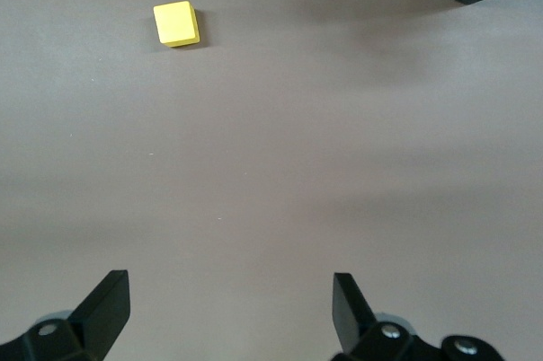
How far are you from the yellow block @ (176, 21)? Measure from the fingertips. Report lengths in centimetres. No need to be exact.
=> 40
